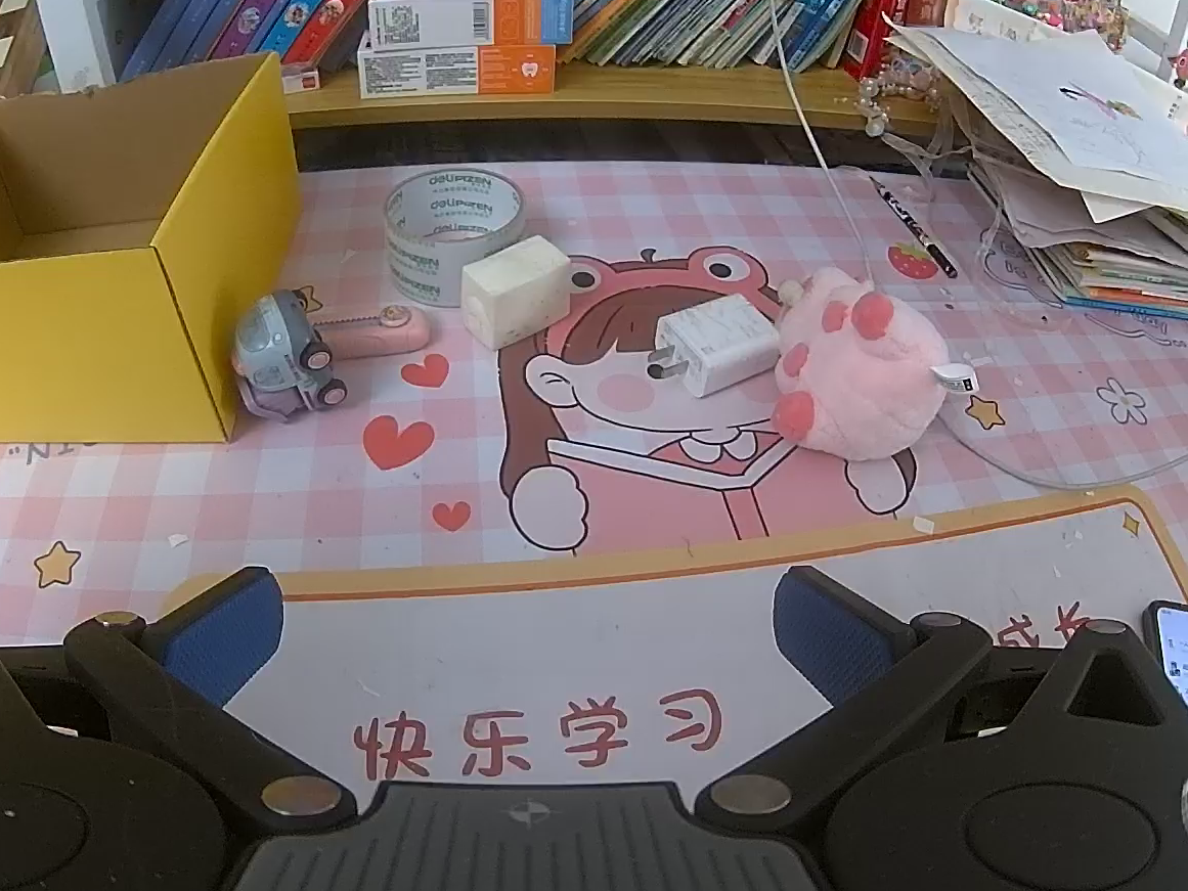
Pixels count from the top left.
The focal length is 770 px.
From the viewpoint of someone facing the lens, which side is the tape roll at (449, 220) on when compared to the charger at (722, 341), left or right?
Right.
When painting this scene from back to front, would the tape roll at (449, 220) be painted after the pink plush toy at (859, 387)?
No.
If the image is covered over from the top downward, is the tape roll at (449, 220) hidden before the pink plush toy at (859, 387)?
Yes.
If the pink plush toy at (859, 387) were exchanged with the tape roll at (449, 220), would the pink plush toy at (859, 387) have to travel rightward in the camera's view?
No.
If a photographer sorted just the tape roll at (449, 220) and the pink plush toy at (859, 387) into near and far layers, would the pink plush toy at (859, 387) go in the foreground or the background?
The foreground.
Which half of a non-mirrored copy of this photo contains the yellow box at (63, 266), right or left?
Left.
